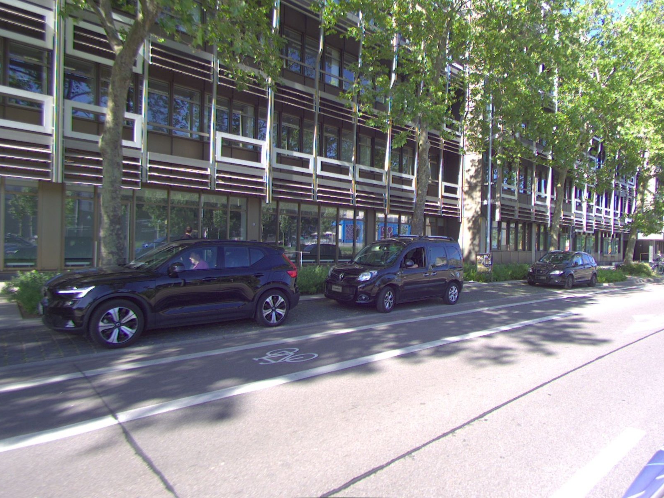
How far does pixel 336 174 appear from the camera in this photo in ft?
65.9

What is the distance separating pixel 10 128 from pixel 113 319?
1069cm

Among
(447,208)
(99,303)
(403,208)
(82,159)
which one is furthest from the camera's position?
(447,208)

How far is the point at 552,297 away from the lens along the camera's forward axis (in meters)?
13.7

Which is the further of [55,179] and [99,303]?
[55,179]

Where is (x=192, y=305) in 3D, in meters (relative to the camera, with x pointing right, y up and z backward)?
(-2.33, -0.91, -6.95)

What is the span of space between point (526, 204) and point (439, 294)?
65.6ft

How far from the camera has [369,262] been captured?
33.7 feet

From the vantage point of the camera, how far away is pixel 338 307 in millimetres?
10130

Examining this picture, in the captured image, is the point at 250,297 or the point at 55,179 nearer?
the point at 250,297

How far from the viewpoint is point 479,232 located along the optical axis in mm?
26152

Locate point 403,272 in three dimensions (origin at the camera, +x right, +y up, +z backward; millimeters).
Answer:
(1751, -545, -10087)

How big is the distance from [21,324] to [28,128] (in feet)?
26.2

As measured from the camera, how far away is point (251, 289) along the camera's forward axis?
7.55 meters

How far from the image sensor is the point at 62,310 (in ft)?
19.5

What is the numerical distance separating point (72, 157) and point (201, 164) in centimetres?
415

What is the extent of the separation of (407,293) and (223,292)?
4.75m

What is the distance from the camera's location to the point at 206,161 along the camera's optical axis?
15938mm

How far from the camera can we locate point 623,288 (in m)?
17.4

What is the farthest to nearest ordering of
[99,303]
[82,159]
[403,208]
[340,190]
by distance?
1. [403,208]
2. [340,190]
3. [82,159]
4. [99,303]

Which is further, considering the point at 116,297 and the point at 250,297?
the point at 250,297

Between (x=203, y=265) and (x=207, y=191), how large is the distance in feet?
34.5

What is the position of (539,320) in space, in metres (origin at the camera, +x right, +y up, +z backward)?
(4.51, -1.50, -8.85)
